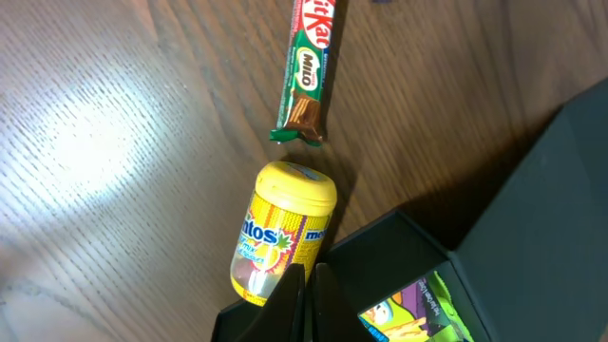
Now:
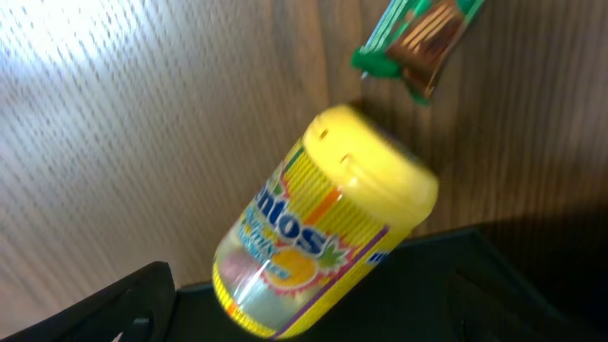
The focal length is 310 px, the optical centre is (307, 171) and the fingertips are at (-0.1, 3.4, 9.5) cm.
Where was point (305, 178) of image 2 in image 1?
[258, 205]
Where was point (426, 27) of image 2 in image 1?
[297, 110]
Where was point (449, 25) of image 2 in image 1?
[309, 105]
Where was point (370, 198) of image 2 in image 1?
[289, 204]
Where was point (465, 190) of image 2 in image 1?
[377, 185]
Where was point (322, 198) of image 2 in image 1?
[267, 211]
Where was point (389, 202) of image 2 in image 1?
[301, 203]
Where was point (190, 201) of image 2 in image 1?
[210, 247]
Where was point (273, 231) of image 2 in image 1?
[251, 238]
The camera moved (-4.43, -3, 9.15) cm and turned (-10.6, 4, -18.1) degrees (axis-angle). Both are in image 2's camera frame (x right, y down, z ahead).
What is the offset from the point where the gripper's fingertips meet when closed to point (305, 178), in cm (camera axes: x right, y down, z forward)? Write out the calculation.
In image 1: (258, 205)
Lens distortion: small
Without the rotation = (258, 205) rotated by (10.6, -4, 18.1) degrees = (237, 128)
Parallax in x = 237 - 305 = -68 px
Pixels from centre = 237 - 307 = -70 px
Depth = (focal length · move right - pixels from centre · move ahead) / parallax = (310 · (-4.43) - (-70) · 9.15) / (-68) = (-1373.3 - (-640.5)) / (-68) = -732.8 / (-68) = 10.8 cm
Right of the camera = (x - centre x) · depth / focal length = (305 - 307) · 10.8 / 310 = -0.1 cm
Down from the camera = (y - centre y) · depth / focal length = (178 - 171) · 10.8 / 310 = 0.2 cm
Offset = (right, down, depth) - fingertips = (-0.1, 0.2, 10.8) - (-0.1, 3.4, 9.5) = (0.0, -3.2, 1.3) cm
Would the fingertips close on that exact spot? no
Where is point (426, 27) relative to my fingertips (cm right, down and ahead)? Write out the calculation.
In image 1: (297, 110)
Lens distortion: small
Without the rotation = (297, 110) rotated by (10.6, -4, 18.1) degrees = (304, 45)
Parallax in x = 304 - 426 = -122 px
Pixels from centre = 304 - 307 = -3 px
Depth = (focal length · move right - pixels from centre · move ahead) / parallax = (310 · (-4.43) - (-3) · 9.15) / (-122) = (-1373.3 - (-27.45)) / (-122) = -1345.85 / (-122) = 11.0 cm
Right of the camera = (x - centre x) · depth / focal length = (426 - 307) · 11.0 / 310 = 4.2 cm
Down from the camera = (y - centre y) · depth / focal length = (27 - 171) · 11.0 / 310 = -5.1 cm
Offset = (right, down, depth) - fingertips = (4.2, -5.1, 11.0) - (-0.1, 3.4, 9.5) = (4.3, -8.5, 1.5) cm
Would the fingertips close on that exact spot? no
